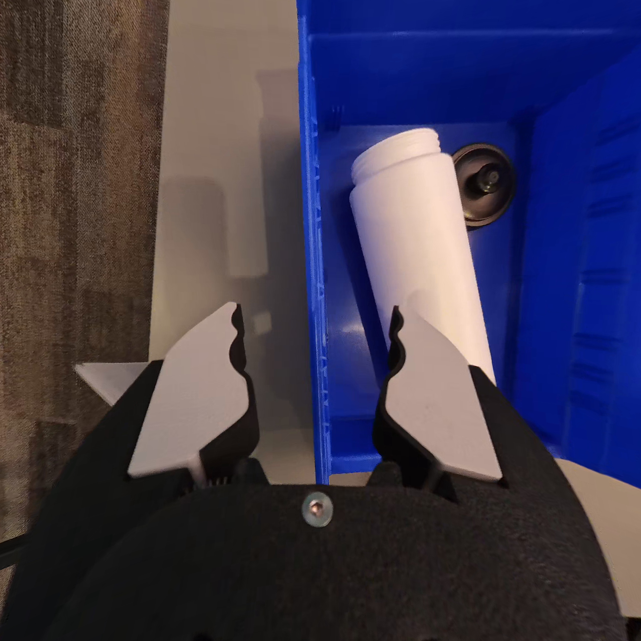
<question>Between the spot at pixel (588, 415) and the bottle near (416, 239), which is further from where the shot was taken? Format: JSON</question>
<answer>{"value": "spot at pixel (588, 415)"}</answer>
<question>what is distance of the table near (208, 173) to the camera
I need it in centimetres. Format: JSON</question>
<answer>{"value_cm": 22.5}</answer>
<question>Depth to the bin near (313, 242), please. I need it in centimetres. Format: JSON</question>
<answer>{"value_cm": 13.7}</answer>
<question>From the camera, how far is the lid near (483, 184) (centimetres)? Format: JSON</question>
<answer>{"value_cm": 20.5}</answer>
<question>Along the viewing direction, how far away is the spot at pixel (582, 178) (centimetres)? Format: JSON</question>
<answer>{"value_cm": 19.4}</answer>
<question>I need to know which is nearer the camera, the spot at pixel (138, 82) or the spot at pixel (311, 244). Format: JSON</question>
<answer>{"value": "spot at pixel (311, 244)"}</answer>
